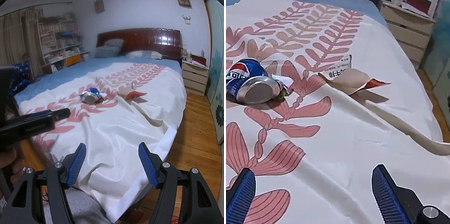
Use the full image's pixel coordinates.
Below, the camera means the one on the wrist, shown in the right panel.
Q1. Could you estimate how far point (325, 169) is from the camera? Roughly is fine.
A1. Close to 22 centimeters.

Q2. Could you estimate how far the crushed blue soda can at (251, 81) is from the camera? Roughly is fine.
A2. Close to 29 centimeters.

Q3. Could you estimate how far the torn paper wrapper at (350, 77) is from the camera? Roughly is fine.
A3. Close to 35 centimeters.

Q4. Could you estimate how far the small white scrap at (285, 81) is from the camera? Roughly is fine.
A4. Close to 36 centimeters.

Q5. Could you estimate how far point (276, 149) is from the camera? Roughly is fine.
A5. Close to 22 centimeters.

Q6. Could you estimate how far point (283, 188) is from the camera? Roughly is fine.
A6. Close to 19 centimeters.

